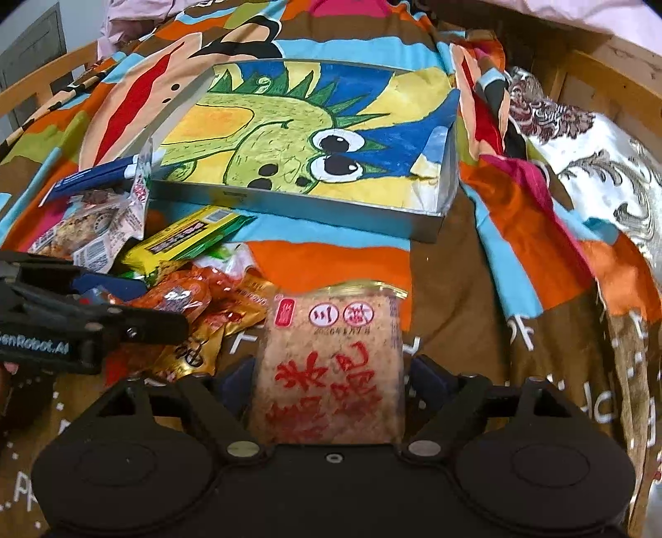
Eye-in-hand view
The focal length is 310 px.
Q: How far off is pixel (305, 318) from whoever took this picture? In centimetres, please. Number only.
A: 14.6
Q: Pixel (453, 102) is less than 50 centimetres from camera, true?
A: yep
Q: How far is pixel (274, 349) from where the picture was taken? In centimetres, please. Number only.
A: 13.5
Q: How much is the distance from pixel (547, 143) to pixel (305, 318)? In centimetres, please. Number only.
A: 34.9
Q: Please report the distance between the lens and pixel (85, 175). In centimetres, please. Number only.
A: 24.8
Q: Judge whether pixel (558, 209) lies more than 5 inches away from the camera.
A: yep
